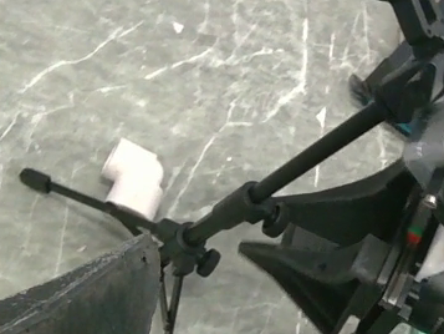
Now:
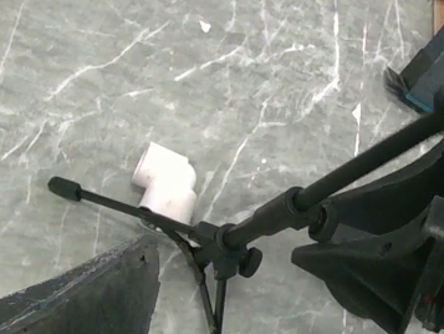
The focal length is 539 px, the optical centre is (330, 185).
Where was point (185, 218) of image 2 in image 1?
[150, 212]
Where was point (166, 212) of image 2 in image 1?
[132, 205]
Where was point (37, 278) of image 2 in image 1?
[6, 262]
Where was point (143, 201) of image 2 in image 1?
[111, 194]
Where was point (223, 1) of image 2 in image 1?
[196, 4]
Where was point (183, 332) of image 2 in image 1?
hidden
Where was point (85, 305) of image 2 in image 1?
on the gripper
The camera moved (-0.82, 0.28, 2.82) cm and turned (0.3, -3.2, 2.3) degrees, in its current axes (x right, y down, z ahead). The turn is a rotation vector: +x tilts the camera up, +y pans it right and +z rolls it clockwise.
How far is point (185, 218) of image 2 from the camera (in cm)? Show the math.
In image 1: (150, 212)
Lens distortion: small
With the camera's turn undone = (150, 212) rotated by (-0.3, 3.2, -2.3) degrees = (184, 221)
Parallax in y = 221 - 218 = 3 px, too small to triangulate
Depth: about 38.8 cm
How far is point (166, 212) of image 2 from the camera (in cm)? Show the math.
In image 1: (132, 205)
Lens distortion: small
With the camera's turn undone = (132, 205) rotated by (-0.3, 3.2, -2.3) degrees = (166, 215)
Parallax in y = 215 - 212 = 3 px, too small to triangulate
Depth: about 37.5 cm
